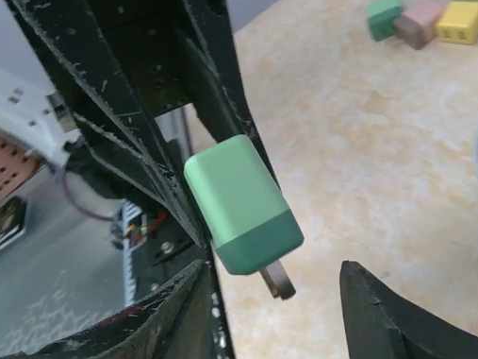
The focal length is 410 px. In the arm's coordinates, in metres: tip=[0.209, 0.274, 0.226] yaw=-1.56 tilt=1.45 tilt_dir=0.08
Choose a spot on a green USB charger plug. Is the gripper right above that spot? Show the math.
Green USB charger plug: pixel (256, 232)
Going straight down, the gripper lands at: (277, 267)
Gap right in the image ≈ 0.002 m
Gap up in the image ≈ 0.005 m
Image right, in the arm's axes = (cos(yaw), sin(yaw)) = (cos(-1.56), sin(-1.56)) = (0.011, -1.000)
Image up, in the arm's axes = (-sin(yaw), cos(yaw)) = (1.000, 0.011)
Move = gap right × image right + gap up × image up = 0.002 × (0.011, -1.000) + 0.005 × (1.000, 0.011) = (0.005, -0.002) m
Target = tip + move = (0.209, 0.274) + (0.005, -0.002) = (0.214, 0.272) m
Length of the move = √(0.005² + (-0.002)²) = 0.005 m
Lined up (within 0.02 m)? 0.005 < 0.02, so yes
